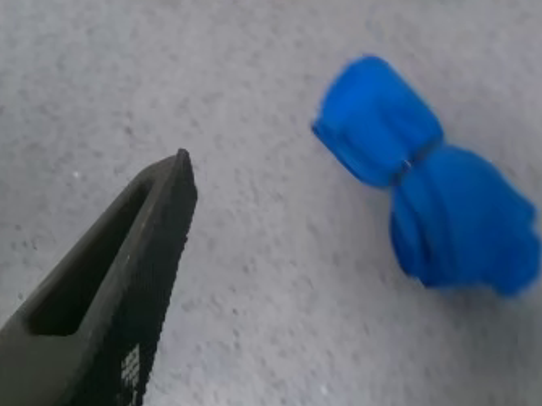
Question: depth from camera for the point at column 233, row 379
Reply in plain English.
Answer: From the lens, the point at column 233, row 379 is about 33.2 centimeters away.

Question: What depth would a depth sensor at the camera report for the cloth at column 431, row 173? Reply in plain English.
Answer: The cloth at column 431, row 173 sits 30.0 centimeters from the camera.

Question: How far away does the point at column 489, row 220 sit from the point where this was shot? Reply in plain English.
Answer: The depth at the point at column 489, row 220 is 28.4 centimeters.

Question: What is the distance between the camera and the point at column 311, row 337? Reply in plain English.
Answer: The point at column 311, row 337 lies at roughly 33.2 centimeters from the camera.

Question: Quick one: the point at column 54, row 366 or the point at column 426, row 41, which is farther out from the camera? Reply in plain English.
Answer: Of the point at column 426, row 41 and the point at column 54, row 366, the more distant from the viewpoint is the point at column 426, row 41.

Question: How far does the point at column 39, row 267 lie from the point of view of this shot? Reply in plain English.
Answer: Seen from the camera, the point at column 39, row 267 lies at a depth of 38.1 centimeters.

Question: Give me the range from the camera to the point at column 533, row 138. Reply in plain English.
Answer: From the viewpoint of this photo, the point at column 533, row 138 is 34.5 centimeters away.

